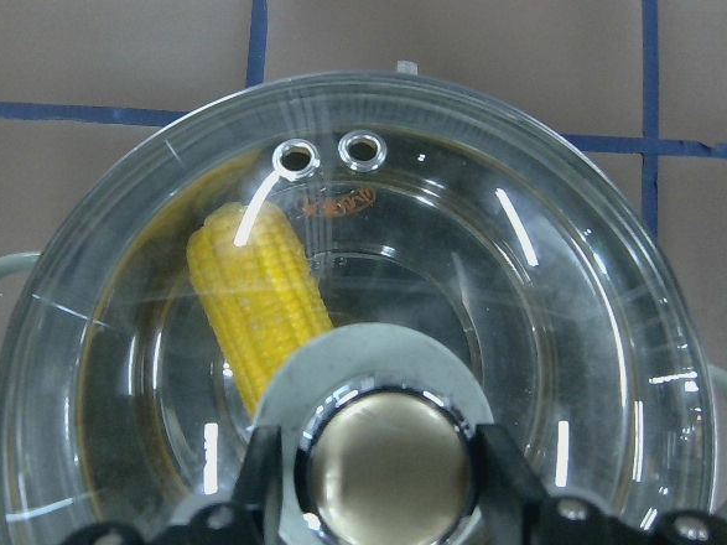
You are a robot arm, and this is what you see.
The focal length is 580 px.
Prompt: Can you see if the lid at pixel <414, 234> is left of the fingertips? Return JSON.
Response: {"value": false}

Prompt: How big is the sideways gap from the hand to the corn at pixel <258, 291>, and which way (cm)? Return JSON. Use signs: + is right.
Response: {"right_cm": -4.2}

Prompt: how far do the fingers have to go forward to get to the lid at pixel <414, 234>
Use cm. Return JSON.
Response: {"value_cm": 10.4}

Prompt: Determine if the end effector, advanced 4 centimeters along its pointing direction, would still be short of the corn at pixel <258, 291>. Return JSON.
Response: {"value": true}

